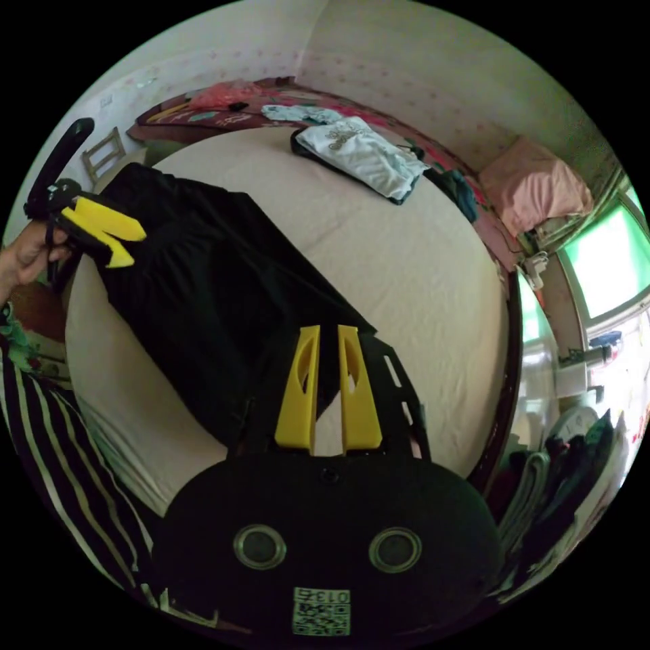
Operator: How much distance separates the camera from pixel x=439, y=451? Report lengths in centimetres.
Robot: 24.4 cm.
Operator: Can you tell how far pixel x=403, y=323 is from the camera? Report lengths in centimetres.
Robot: 28.1 cm.
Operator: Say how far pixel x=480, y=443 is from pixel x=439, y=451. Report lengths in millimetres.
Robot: 135 mm.
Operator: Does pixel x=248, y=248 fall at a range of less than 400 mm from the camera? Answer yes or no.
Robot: Yes.
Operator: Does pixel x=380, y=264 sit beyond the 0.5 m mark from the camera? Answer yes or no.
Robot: No.
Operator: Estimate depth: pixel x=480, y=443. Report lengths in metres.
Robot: 0.270 m.
